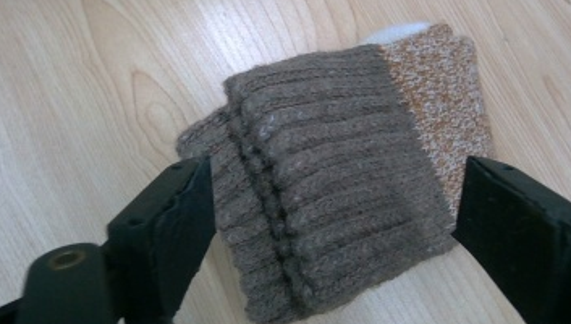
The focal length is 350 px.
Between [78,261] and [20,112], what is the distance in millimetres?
159

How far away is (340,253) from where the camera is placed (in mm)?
107

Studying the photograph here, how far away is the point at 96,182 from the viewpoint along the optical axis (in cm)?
18.0

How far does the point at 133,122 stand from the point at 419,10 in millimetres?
182

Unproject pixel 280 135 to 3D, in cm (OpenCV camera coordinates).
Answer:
(-0.1, -0.8, 11.1)

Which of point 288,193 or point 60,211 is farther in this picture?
point 60,211

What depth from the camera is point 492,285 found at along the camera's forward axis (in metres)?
0.192

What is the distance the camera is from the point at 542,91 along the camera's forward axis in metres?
0.215

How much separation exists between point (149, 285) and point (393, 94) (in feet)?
0.357

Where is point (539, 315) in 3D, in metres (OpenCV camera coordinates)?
(0.051, 0.030, 0.067)

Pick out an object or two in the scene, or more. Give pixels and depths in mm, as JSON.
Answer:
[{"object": "folded knit sock", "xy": [337, 161], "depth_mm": 117}]

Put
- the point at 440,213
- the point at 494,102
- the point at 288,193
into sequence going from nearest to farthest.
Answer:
the point at 288,193 → the point at 440,213 → the point at 494,102

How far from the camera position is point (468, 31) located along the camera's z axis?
0.709 feet

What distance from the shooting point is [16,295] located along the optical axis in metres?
0.169

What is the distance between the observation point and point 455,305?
188mm

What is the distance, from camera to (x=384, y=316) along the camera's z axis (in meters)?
0.184

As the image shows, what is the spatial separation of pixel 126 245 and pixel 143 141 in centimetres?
13.1

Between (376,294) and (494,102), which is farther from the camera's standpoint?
(494,102)
